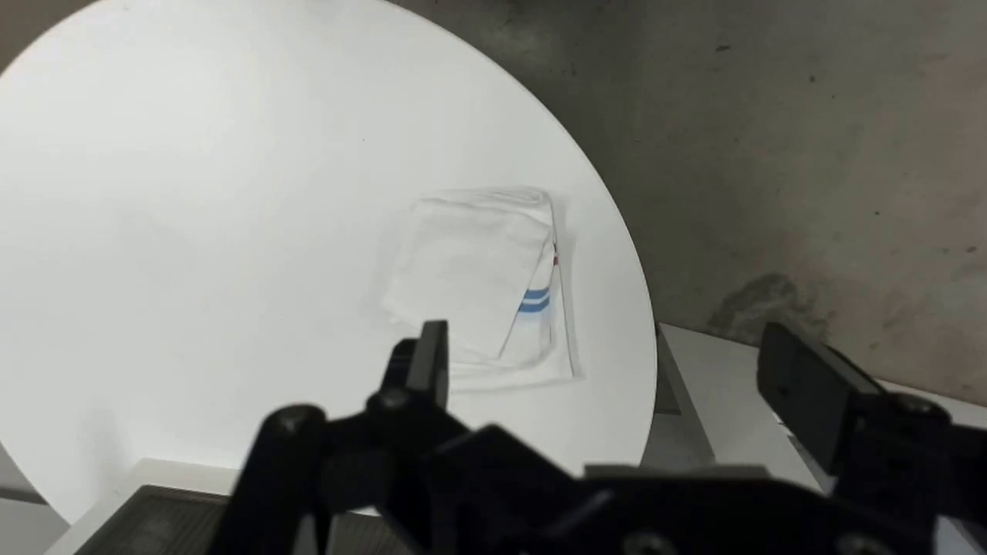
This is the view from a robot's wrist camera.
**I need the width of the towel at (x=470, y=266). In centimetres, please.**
21.5 centimetres.

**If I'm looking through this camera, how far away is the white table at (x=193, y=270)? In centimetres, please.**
68.5 centimetres.

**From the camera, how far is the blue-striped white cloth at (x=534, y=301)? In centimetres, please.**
63.4 centimetres.

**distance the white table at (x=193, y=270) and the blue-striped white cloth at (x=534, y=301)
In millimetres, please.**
414 millimetres.

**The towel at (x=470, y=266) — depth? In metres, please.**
0.627 metres.

